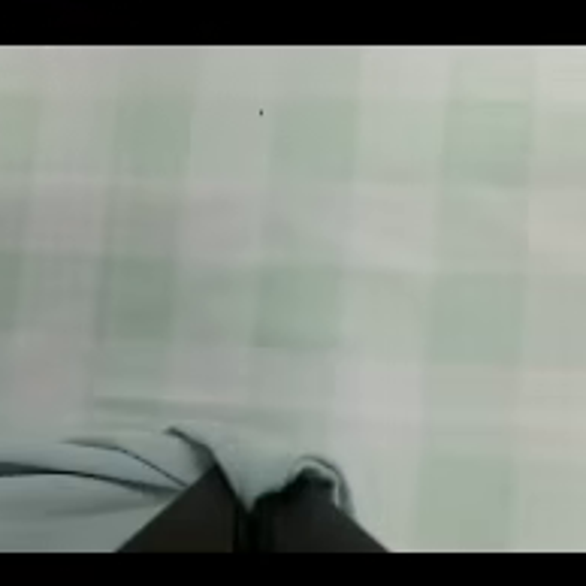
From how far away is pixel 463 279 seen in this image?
32.5 cm

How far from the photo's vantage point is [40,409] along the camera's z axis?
0.314 meters

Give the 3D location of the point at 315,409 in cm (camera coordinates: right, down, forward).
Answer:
(1.0, 5.3, 31.5)

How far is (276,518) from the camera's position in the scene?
149 millimetres

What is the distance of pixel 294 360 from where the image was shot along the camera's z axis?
1.060 ft

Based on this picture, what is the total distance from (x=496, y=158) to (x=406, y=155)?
1.58 inches

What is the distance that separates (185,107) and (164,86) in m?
0.016

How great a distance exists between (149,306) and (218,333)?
3.6 centimetres

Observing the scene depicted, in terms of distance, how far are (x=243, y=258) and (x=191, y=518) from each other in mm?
204

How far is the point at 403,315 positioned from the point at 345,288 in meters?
0.029

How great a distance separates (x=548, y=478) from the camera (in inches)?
12.06

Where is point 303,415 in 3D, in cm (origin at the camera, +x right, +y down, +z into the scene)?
(0.5, 5.6, 31.4)

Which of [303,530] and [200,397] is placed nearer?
[303,530]

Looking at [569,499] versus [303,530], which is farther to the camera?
[569,499]

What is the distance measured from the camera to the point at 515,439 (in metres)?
0.311

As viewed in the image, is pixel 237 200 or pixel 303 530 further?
pixel 237 200

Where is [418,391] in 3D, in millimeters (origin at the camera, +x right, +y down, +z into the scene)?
(57, 45, 317)

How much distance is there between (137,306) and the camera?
0.325 meters

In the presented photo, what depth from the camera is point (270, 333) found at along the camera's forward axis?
32.7 cm

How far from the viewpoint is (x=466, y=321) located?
32.2 centimetres

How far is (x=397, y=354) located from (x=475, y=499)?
7.2 cm
